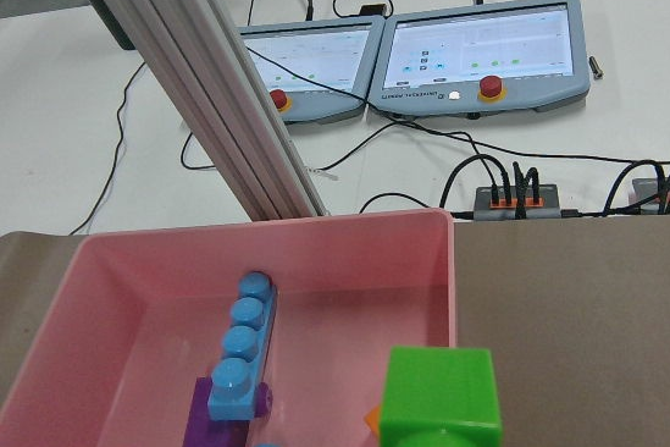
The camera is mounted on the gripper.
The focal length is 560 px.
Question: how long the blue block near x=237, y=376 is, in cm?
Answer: 12.4

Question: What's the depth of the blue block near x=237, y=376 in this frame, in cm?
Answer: 41.2

